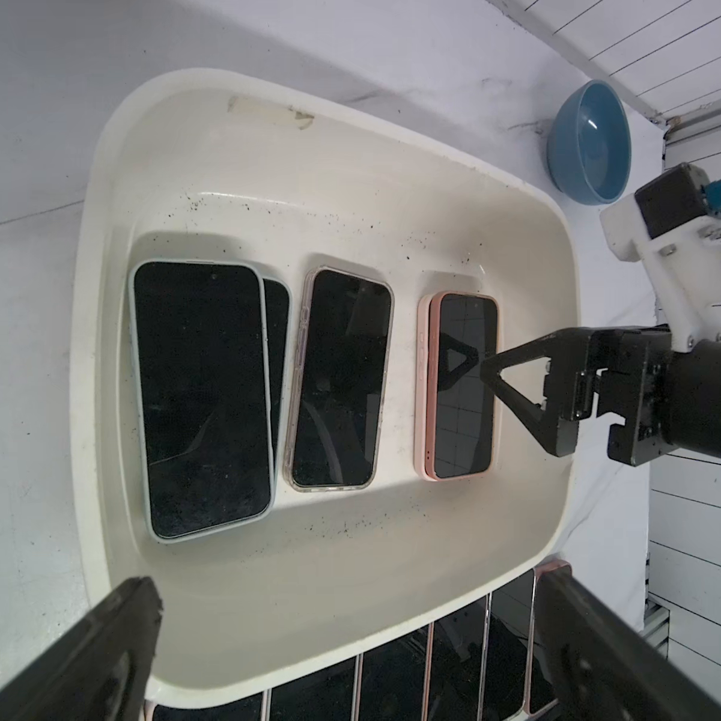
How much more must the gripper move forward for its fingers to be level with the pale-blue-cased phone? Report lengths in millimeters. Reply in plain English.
The gripper's remaining advance to be level with the pale-blue-cased phone is 138 millimetres.

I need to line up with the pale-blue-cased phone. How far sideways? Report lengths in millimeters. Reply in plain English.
Compared with the fingertips, the pale-blue-cased phone sits off to the side by 73 millimetres to the left.

